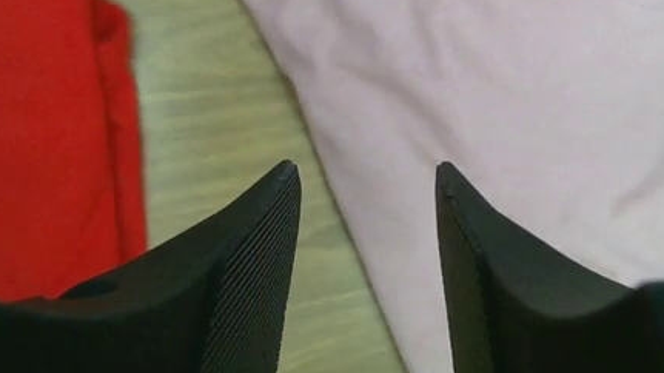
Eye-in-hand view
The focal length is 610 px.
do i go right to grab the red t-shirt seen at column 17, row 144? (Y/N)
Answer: N
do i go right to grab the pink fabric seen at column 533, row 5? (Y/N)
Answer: Y
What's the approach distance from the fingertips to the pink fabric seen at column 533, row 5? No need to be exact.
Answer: Looks like 0.14 metres.
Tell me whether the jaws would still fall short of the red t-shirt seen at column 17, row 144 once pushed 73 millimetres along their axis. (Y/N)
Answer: N
